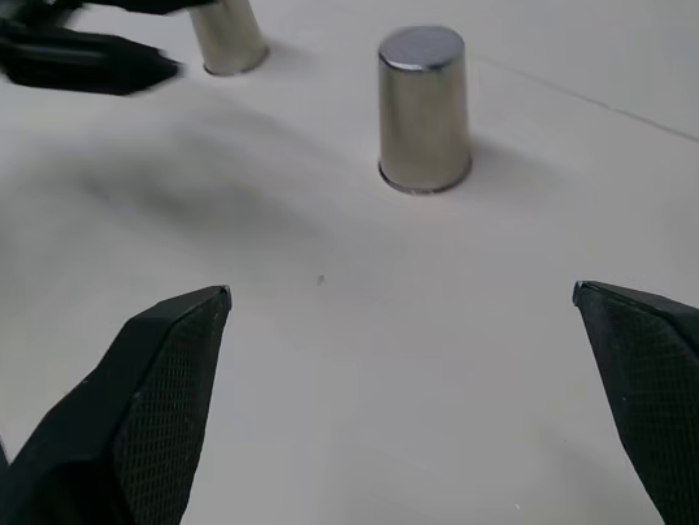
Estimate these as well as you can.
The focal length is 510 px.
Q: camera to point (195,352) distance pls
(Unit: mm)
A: Approximately 82 mm.
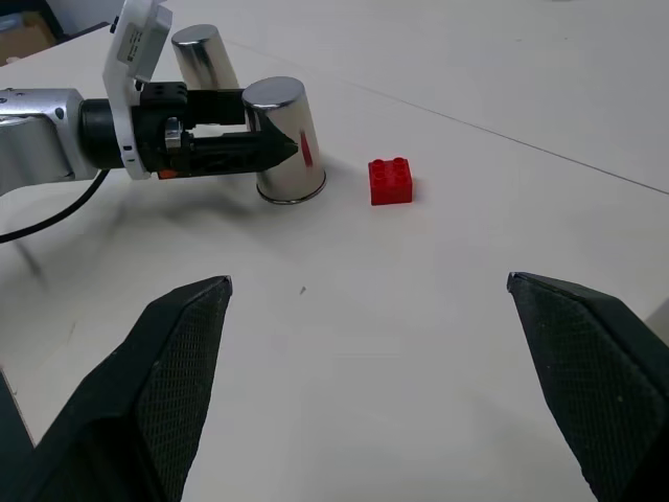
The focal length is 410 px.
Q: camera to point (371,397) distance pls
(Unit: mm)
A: Approximately 207 mm.
